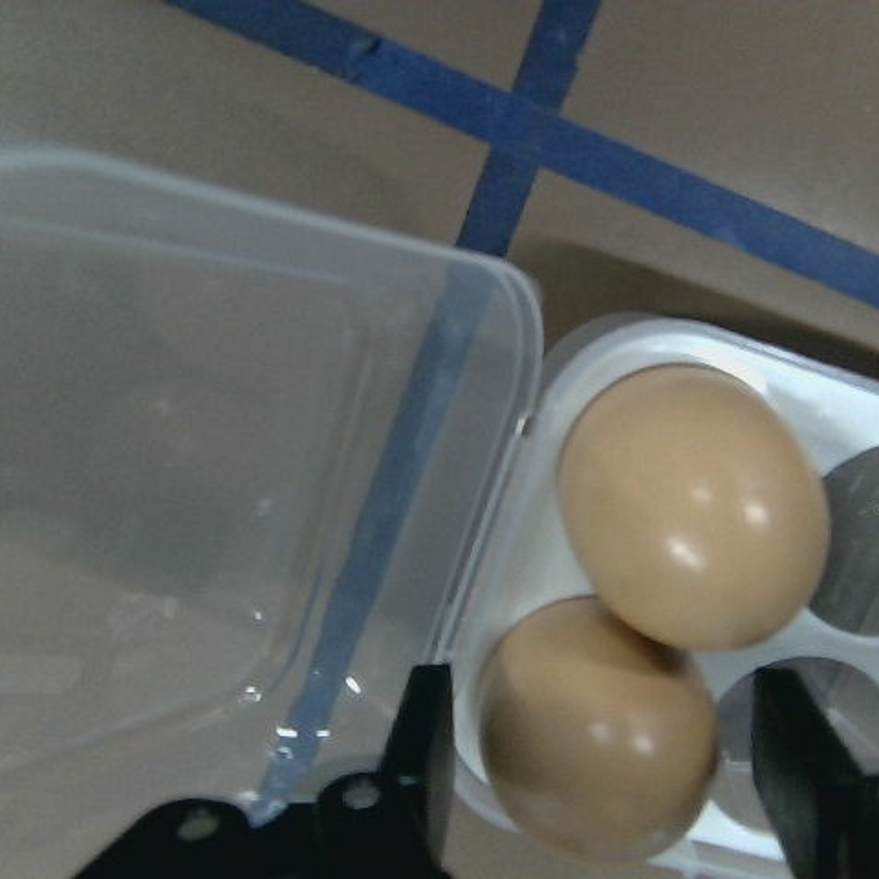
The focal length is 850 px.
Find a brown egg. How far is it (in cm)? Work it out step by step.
Pixel: (597, 715)
Edge pixels: (485, 669), (702, 804)
Size in pixels = sqrt((702 - 485)**2 + (804 - 669)**2) = 256 px
True size ~ 4.2 cm
Depth = focal length * true size / size in pixels = 850 * 4.2 / 256 = 13.9 cm
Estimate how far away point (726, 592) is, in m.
0.125
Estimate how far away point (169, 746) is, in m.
0.190
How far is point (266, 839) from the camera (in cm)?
10.1
